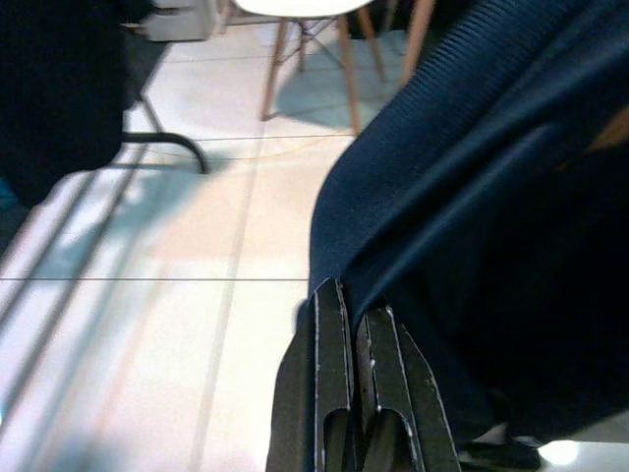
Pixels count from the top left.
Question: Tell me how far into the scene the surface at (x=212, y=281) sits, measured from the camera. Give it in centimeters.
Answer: From the viewpoint of this photo, the surface at (x=212, y=281) is 94 centimeters away.

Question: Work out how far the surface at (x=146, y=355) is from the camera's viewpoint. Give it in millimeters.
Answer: The surface at (x=146, y=355) sits 836 millimeters from the camera.

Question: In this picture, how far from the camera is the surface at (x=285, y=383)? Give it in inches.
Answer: The surface at (x=285, y=383) is at a depth of 3 inches.

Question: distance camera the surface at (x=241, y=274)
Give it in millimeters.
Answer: From where the picture was taken, the surface at (x=241, y=274) is about 944 millimeters away.

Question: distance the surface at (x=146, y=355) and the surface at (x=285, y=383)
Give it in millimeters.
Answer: The segment joining the surface at (x=146, y=355) and the surface at (x=285, y=383) has a length of 870 millimeters.

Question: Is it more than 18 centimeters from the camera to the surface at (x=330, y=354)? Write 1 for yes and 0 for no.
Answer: 0

